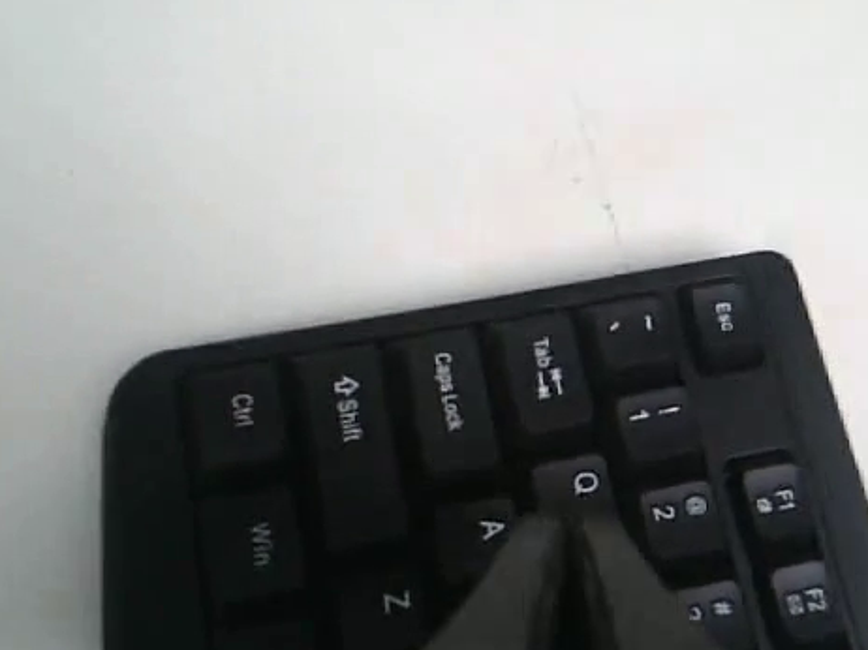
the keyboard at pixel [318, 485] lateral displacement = 4 cm left
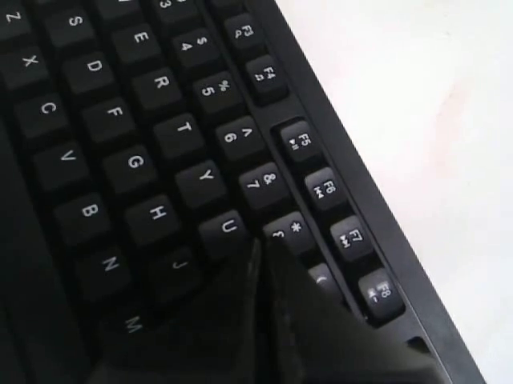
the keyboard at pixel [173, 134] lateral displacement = 3 cm left
